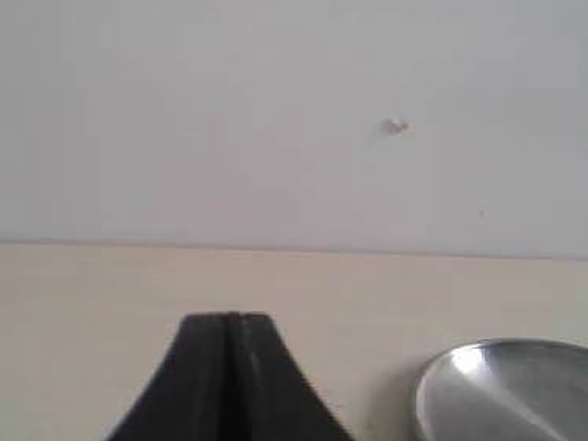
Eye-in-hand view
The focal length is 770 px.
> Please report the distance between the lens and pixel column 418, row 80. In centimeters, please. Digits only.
65.2
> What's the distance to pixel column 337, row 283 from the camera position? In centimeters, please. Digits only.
66.2
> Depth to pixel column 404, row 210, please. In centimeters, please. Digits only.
70.7
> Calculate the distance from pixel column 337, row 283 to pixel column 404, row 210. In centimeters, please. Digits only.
10.0
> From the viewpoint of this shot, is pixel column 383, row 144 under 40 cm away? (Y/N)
N
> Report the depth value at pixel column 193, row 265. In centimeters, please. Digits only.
67.5
